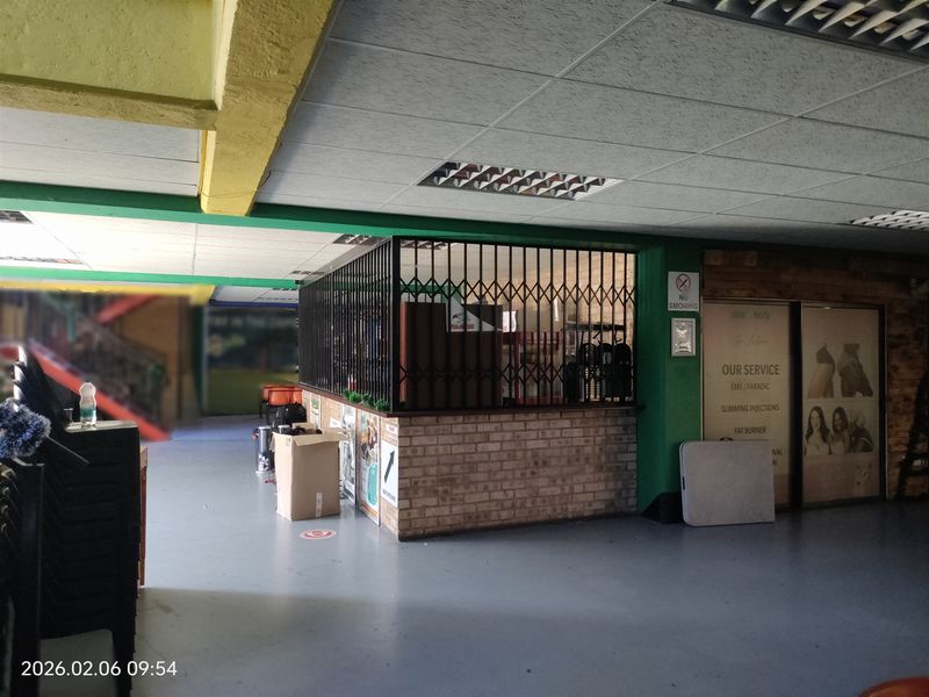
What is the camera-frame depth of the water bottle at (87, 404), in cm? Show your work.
Edges: (87, 381), (88, 426)
Physical size across the view ≈ 19.7 cm
Size in pixels = √((88 - 87)² + (426 - 381)²) = 45 px
Focal length ≈ 670 px
Distance from the camera = focal length · physical size / size in pixels = 670 · 19.7 / 45 = 293.3 cm
